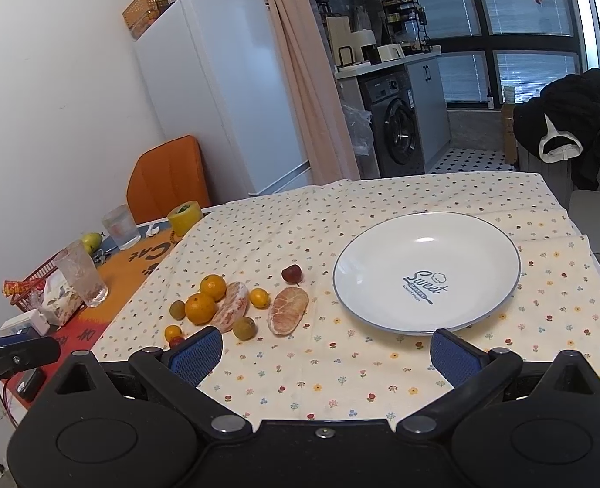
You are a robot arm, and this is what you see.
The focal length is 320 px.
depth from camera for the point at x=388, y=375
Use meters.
0.269m
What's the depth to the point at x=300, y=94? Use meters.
1.277m
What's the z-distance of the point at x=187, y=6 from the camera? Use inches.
34.8in
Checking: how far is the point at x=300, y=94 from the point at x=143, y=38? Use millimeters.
779mm
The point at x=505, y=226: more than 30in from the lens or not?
no
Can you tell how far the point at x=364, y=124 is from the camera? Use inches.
61.9in
